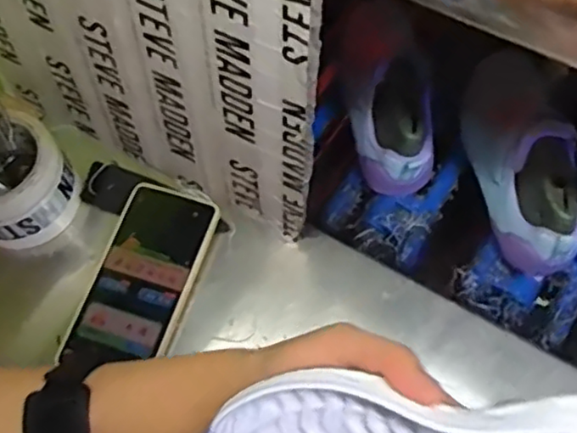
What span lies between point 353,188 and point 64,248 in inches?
10.70

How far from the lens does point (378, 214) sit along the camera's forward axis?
0.58 m

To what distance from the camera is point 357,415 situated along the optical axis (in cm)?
31.2

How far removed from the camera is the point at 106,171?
576 millimetres

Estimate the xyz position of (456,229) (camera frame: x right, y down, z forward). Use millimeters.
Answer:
(237, 18, 890)

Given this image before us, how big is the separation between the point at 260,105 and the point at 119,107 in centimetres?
17.1

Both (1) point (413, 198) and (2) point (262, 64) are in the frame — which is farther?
(1) point (413, 198)

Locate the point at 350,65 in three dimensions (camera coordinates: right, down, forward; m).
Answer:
(0.064, -0.155, 0.654)

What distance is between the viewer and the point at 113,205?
570mm

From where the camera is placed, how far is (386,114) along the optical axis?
556mm

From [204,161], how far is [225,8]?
6.82 inches

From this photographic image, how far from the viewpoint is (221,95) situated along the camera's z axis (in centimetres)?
43.6

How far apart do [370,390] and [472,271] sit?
280 millimetres

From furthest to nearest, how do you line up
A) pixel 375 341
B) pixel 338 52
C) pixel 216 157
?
pixel 338 52
pixel 216 157
pixel 375 341

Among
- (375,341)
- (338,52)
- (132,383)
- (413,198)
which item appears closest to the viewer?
(375,341)

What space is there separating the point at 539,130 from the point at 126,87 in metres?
0.33

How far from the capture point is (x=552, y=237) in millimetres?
489

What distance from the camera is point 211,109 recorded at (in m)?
0.46

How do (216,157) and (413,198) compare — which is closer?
(216,157)

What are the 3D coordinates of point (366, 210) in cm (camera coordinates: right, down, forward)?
(7.3, -0.6, 58.8)

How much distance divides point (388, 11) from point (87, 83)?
0.30 meters

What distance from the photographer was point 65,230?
57.4 cm

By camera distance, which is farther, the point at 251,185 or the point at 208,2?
the point at 251,185
